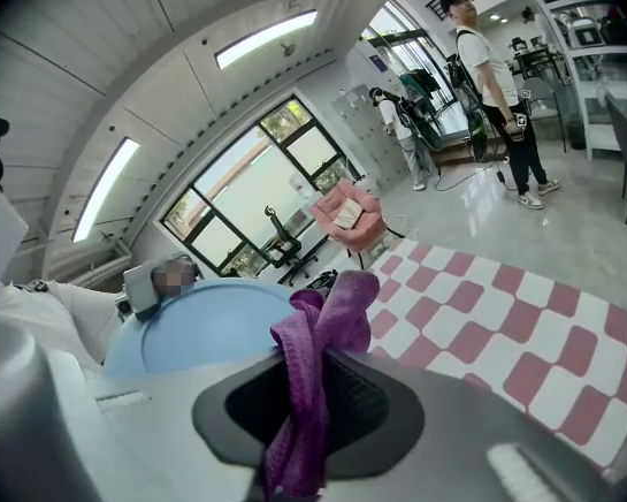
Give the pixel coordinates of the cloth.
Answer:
(312, 374)

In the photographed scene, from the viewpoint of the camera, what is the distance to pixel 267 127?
2900 mm

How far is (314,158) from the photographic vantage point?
3.245 metres

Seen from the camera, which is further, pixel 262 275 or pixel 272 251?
pixel 262 275

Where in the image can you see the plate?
(208, 324)

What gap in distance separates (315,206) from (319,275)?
100.4 centimetres

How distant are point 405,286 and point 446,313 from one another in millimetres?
158

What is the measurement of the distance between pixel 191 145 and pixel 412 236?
3584mm

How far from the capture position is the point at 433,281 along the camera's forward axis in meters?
0.426

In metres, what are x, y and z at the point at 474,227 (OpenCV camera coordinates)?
(1.453, -0.234, 1.244)

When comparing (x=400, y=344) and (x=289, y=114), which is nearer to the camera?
(x=400, y=344)

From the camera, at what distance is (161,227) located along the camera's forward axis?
266.8cm

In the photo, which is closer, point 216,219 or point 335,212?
point 335,212

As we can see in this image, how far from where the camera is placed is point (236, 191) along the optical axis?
307.1cm

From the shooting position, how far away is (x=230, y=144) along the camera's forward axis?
110.71 inches

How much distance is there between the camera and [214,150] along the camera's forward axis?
2.573 meters

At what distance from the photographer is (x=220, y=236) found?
3.161 m

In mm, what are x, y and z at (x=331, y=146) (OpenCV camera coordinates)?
(369, -2107, 3249)

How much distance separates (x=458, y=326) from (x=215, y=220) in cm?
361.9
